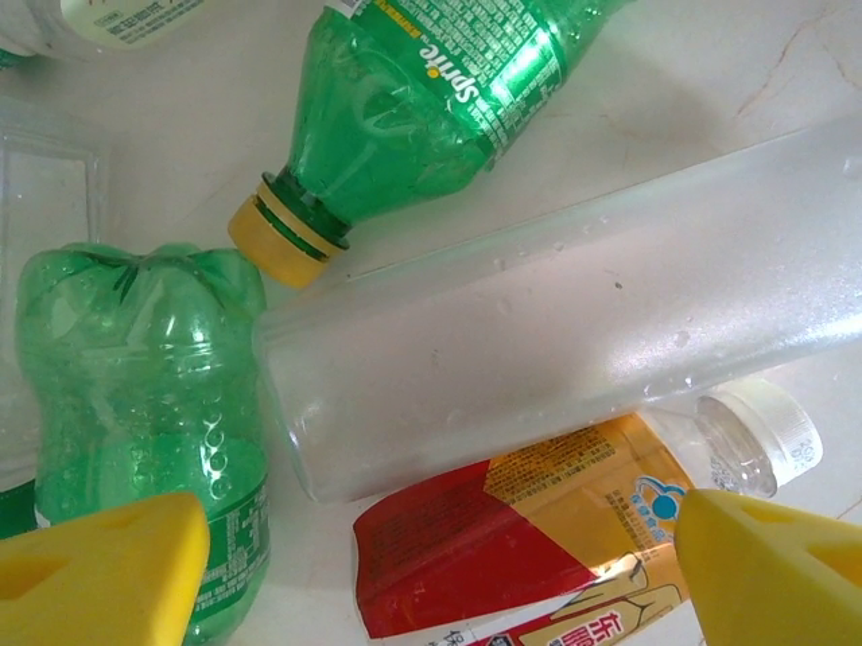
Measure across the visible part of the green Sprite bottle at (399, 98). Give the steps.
Physical span ~ 5.4 cm
Edge pixels: (313, 26), (482, 167)
Apparent span = sqrt((482 - 313)**2 + (167 - 26)**2) = 220 px
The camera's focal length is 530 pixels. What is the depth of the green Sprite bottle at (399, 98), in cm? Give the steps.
Distance from the camera = focal length * physical span / apparent span = 530 * 5.4 / 220 = 13.0 cm
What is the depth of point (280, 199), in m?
0.140
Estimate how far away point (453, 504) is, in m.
0.145
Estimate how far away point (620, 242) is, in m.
0.127
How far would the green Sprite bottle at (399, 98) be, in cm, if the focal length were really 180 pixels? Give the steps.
Distance from the camera = focal length * physical span / apparent span = 180 * 5.4 / 220 = 4.4 cm
